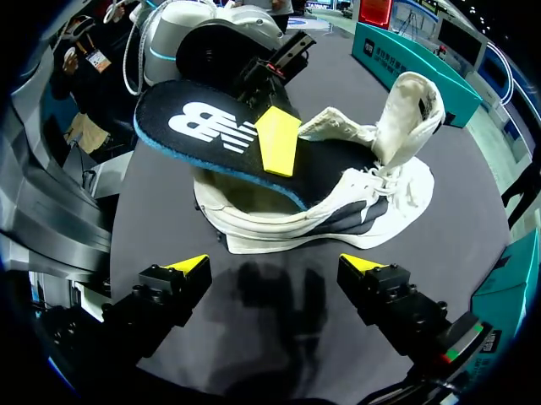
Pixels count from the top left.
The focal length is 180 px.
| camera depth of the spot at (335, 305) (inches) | 6.4 |
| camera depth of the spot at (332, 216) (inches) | 5.0 |
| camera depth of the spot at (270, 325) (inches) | 6.2 |
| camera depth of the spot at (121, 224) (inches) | 8.5 |
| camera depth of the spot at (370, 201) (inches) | 5.3 |
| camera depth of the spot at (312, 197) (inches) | 4.7 |
